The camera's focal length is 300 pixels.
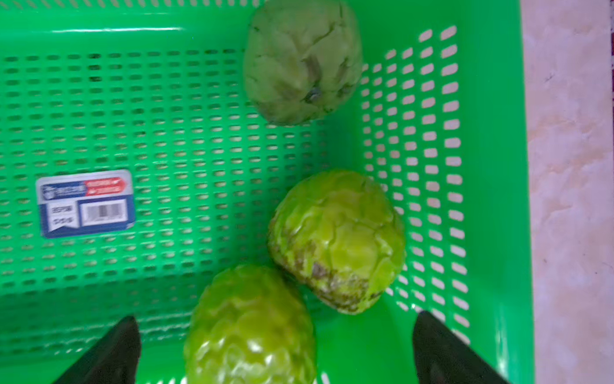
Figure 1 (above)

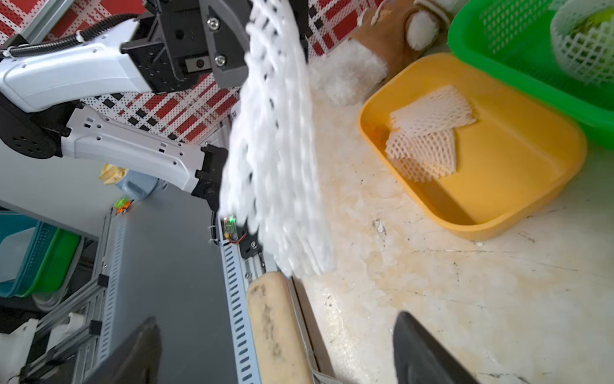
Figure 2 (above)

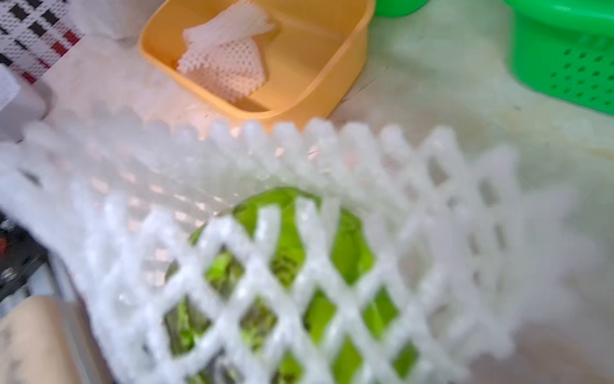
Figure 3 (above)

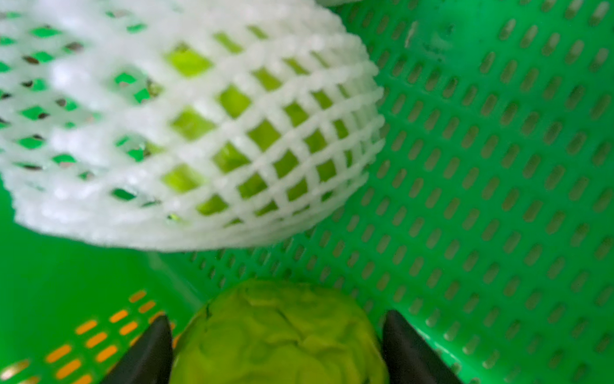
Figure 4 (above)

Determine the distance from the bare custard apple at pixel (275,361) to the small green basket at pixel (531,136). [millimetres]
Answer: 105 mm
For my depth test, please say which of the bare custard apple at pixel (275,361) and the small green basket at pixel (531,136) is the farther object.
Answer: the small green basket
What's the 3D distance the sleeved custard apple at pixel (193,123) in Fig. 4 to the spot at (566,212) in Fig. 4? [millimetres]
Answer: 118 mm
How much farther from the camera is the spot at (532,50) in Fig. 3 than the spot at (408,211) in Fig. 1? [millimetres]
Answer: 51 mm
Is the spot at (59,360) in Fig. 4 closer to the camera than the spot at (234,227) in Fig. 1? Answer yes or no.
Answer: yes
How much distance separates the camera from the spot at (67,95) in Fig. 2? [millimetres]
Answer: 306 mm
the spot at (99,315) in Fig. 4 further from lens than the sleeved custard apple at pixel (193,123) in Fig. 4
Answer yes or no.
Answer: yes
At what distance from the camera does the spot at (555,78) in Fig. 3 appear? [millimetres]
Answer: 224 mm
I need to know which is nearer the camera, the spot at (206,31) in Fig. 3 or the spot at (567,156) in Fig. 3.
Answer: the spot at (567,156) in Fig. 3
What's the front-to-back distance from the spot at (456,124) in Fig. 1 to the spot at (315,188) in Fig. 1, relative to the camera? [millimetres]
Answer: 21 mm
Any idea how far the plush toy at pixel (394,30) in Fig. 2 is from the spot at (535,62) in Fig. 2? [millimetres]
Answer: 193 mm
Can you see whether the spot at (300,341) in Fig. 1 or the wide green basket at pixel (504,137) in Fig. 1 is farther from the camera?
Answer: the spot at (300,341) in Fig. 1
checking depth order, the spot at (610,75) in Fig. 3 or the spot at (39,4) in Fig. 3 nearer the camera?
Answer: the spot at (610,75) in Fig. 3
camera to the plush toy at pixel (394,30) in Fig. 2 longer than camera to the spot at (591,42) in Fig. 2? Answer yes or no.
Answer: yes
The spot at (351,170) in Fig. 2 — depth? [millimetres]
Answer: 516 mm
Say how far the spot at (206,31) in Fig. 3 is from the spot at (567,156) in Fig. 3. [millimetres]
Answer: 344 mm
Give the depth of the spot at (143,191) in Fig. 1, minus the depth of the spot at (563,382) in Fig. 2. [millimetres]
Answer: -133 mm
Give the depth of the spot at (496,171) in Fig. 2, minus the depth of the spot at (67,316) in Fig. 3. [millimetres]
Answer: 167 mm
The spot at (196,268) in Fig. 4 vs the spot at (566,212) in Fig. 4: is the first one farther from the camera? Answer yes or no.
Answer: yes
